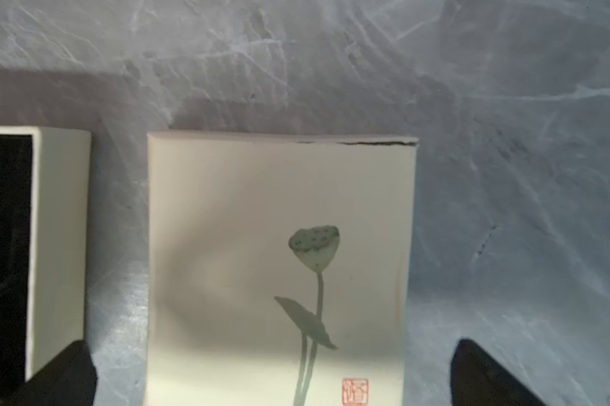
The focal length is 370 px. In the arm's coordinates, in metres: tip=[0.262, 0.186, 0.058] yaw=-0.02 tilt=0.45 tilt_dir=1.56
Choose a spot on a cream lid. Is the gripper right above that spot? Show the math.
Cream lid: pixel (240, 256)
Where the gripper would land: (274, 315)
Gap right in the image ≈ -0.011 m
Gap up in the image ≈ 0.019 m
Image right, in the arm's axes = (cos(yaw), sin(yaw)) = (cos(-0.02), sin(-0.02)) = (1.000, -0.020)
Image up, in the arm's axes = (-sin(yaw), cos(yaw)) = (0.020, 1.000)
Move = gap right · image right + gap up · image up = -0.011 · (1.000, -0.020) + 0.019 · (0.020, 1.000) = (-0.011, 0.019) m
New position = tip + move = (0.262, 0.186) + (-0.011, 0.019) = (0.251, 0.205) m
Distance to move = √((-0.011)² + 0.019²) = 0.022 m
Lined up (within 0.02 m)? 0.022 ≥ 0.02, so no
